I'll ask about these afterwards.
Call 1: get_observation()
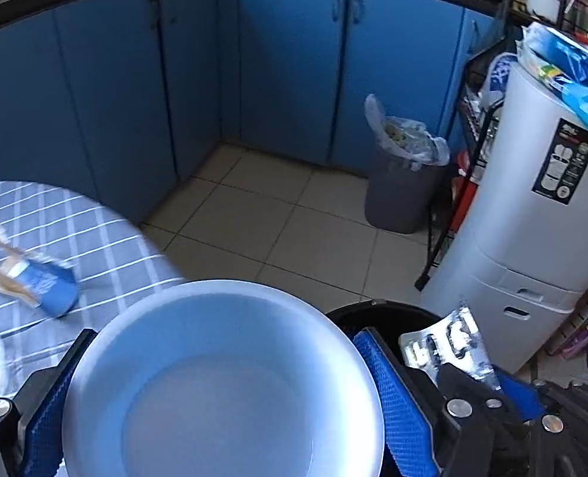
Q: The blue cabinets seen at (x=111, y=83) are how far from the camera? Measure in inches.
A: 30.1 inches
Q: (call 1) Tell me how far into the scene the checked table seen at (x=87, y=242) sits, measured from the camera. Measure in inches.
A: 10.1 inches
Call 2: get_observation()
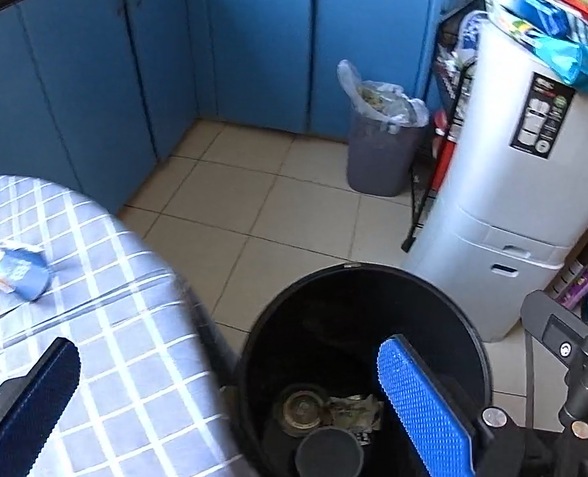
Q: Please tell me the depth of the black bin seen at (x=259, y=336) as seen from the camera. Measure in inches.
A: 11.3 inches
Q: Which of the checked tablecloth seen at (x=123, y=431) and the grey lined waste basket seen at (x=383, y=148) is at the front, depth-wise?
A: the checked tablecloth
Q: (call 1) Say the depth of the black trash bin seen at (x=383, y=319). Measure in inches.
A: 13.2 inches
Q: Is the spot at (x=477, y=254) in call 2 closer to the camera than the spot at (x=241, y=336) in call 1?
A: no
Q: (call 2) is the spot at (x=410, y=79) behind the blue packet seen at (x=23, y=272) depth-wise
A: yes
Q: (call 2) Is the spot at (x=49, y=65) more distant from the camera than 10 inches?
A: yes
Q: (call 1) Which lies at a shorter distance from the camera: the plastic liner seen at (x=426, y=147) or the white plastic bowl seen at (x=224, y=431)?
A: the white plastic bowl
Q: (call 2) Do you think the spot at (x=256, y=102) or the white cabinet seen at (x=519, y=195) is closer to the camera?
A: the white cabinet seen at (x=519, y=195)
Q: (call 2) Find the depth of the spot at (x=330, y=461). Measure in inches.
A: 15.4 inches
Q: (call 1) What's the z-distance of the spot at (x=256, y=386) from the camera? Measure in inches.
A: 4.3 inches
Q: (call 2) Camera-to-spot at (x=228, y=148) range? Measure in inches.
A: 53.6 inches
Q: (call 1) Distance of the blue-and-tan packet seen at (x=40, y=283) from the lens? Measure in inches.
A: 8.0 inches
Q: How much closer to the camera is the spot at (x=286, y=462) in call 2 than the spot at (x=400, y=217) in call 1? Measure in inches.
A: 30.9 inches
